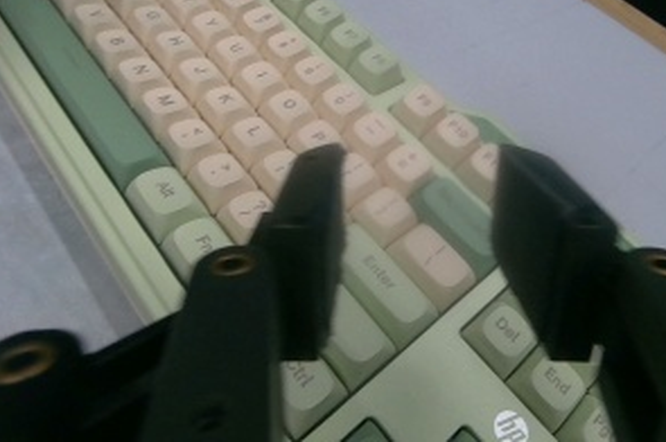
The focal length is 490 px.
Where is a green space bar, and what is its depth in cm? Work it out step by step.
Location: (114, 131)
Edge pixels: (55, 94), (95, 64)
Span in pixels = √((95 − 55)² + (94 − 64)²) = 50 px
Real span ≈ 1.7 cm
Distance = focal length × real span / span in pixels = 490 × 1.7 / 50 = 16.7 cm
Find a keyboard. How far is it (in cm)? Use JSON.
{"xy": [183, 64], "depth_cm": 19.0}
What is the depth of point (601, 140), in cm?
28.0
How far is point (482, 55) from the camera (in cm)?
30.6
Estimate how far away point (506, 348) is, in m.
0.146
